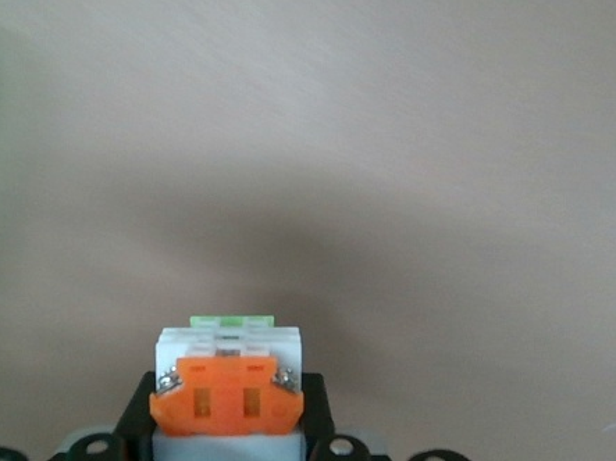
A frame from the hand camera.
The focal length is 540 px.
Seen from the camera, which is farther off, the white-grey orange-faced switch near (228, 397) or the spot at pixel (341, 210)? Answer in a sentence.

Between the spot at pixel (341, 210) and the white-grey orange-faced switch near (228, 397), the one that lies farther from the camera is the spot at pixel (341, 210).

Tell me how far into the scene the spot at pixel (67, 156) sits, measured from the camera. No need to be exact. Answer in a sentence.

Measured from the camera, the spot at pixel (67, 156) is 9 inches away.

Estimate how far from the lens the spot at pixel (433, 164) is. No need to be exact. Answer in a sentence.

The spot at pixel (433, 164) sits 9 inches from the camera.

